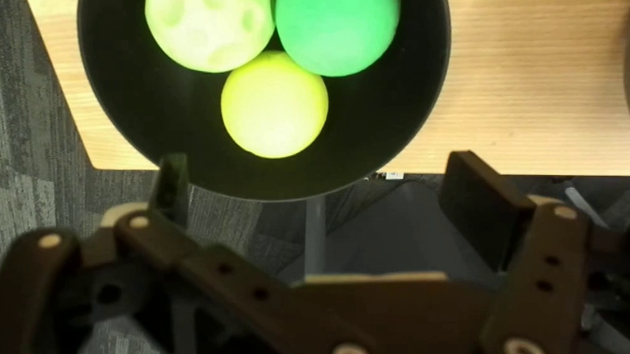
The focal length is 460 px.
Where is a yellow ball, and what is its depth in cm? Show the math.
Pixel: (274, 101)
Edges: (228, 77), (317, 136)
Apparent size = sqrt((317 - 228)**2 + (136 - 77)**2) = 107 px
True size ~ 5.6 cm
Depth = focal length * true size / apparent size = 460 * 5.6 / 107 = 24.1 cm
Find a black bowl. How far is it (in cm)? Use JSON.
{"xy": [159, 97], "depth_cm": 26.3}
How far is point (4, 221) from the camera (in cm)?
188.0
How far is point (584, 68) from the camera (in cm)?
26.1
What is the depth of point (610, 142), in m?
0.287
